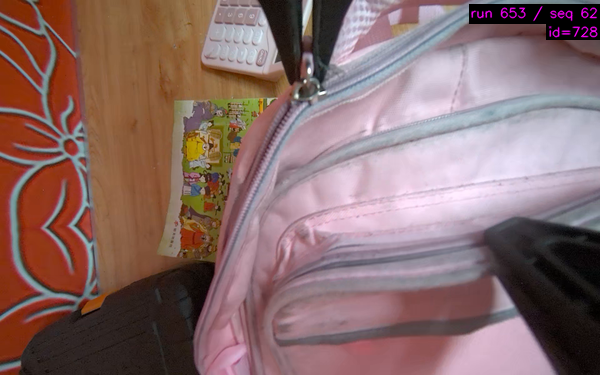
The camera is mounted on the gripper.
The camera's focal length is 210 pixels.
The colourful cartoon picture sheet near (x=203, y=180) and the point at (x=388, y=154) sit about 248 millimetres from each other.
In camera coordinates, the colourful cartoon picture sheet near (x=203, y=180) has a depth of 275 millimetres.
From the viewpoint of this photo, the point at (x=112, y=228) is 307 millimetres away.
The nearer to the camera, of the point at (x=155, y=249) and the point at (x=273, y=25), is the point at (x=273, y=25).
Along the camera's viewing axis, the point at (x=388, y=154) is 97 millimetres out.
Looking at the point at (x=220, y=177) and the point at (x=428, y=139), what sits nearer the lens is the point at (x=428, y=139).
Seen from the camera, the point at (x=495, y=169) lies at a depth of 93 millimetres.
